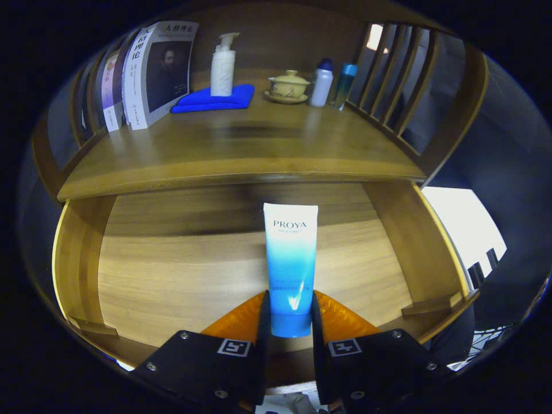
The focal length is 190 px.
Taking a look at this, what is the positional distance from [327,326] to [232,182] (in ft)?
0.490

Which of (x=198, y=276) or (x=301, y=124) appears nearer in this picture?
(x=198, y=276)

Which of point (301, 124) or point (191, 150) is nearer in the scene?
point (191, 150)

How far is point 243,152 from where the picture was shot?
185mm

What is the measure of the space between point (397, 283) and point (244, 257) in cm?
22.9

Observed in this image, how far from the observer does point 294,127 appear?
240 mm

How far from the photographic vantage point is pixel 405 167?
8.28 inches

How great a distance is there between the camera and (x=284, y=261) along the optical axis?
0.118 meters

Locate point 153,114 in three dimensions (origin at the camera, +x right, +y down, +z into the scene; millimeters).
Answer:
(-199, -171, 217)

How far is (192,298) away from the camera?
0.606 feet

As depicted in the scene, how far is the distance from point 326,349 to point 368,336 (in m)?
0.022

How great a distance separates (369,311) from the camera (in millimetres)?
189

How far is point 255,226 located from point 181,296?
0.483 ft

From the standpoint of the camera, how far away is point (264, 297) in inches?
5.10

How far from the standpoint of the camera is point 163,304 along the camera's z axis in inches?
6.72

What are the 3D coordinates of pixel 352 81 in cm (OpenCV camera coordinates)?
(15.1, -30.5, 28.5)

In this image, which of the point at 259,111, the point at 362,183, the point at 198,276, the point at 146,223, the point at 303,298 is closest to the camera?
the point at 303,298

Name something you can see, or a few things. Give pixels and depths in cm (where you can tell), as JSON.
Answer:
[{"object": "pulled-out wooden drawer", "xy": [78, 259]}, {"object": "teal bottle", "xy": [345, 84], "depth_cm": 29.3}, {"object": "white-and-blue tube", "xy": [290, 259], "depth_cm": 11.8}, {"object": "white pump bottle", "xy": [223, 65]}, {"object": "saucer", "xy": [286, 100], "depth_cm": 29.3}, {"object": "folded blue cloth", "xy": [215, 99], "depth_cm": 25.7}]
